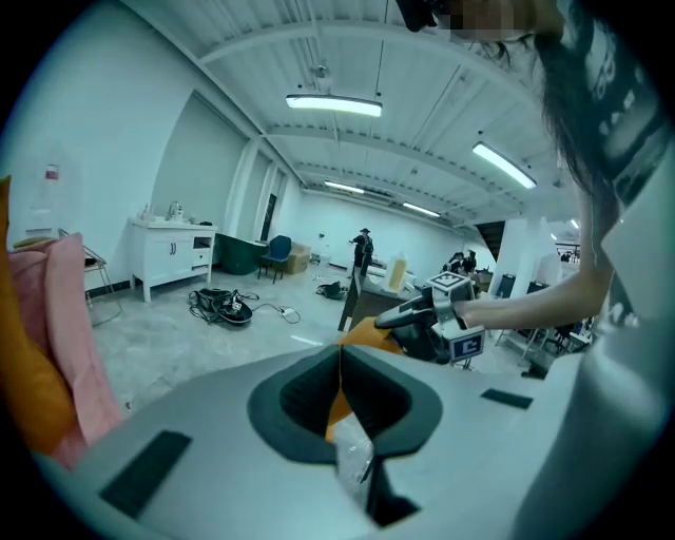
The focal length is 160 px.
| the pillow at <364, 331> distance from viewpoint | 0.27 meters |
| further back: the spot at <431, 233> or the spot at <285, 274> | The spot at <431, 233> |
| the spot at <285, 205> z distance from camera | 4.18 meters |
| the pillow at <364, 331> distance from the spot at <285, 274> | 3.15 meters |
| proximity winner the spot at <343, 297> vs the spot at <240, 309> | The spot at <240, 309> |
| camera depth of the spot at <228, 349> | 0.97 meters |
